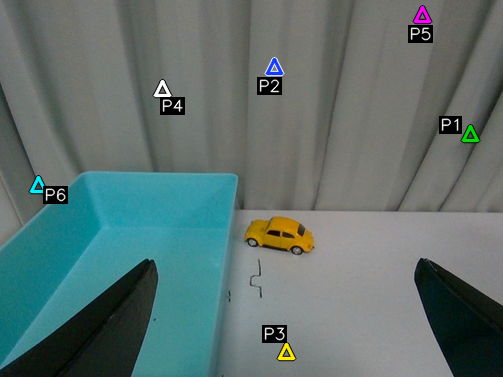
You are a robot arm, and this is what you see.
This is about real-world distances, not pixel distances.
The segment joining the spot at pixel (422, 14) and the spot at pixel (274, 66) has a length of 19 cm.
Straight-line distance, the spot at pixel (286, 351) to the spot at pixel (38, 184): 51 cm.
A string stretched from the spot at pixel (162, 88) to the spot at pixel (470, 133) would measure 48 cm.
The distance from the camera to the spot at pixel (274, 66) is 45 cm.
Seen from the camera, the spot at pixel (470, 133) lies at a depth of 50 cm.
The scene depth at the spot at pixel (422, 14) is 40 cm.
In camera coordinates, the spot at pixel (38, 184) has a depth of 57 cm.
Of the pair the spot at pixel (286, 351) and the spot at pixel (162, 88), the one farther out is the spot at pixel (162, 88).
